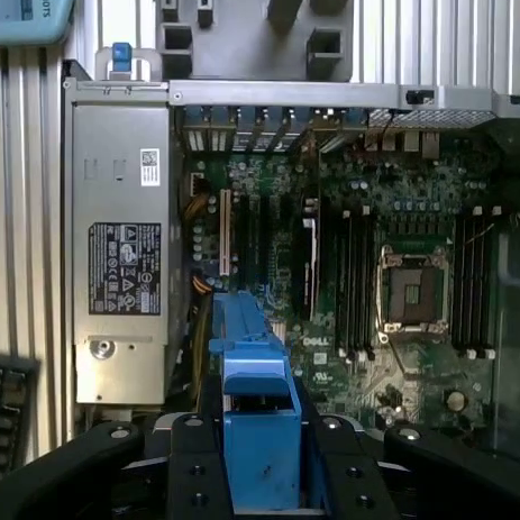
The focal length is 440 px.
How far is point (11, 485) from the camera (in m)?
0.083
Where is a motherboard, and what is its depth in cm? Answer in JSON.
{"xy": [359, 244], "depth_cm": 45.2}
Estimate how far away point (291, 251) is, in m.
0.455
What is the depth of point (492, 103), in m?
0.305
